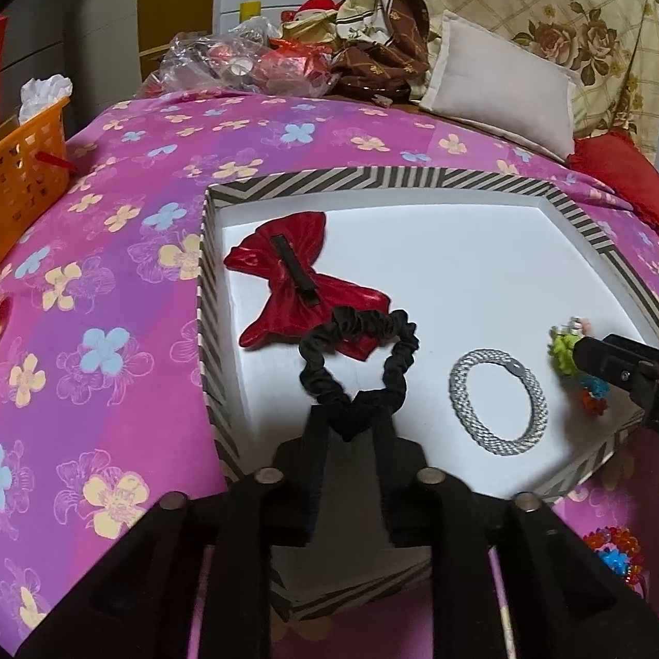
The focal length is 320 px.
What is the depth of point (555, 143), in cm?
53.8
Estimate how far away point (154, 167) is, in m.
0.26
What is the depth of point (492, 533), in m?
0.06
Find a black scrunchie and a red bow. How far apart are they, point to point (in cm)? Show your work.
Black scrunchie: at (350, 417), depth ≈ 12.1 cm
Red bow: at (295, 284), depth ≈ 15.6 cm
Difference in the image plane ≈ 6.3 cm
Depth difference = 15.6 - 12.1 = 3.5 cm
Distance = sqrt(difference in the image plane^2 + depth difference^2) = sqrt(6.3^2 + 3.5^2) = 7.2 cm
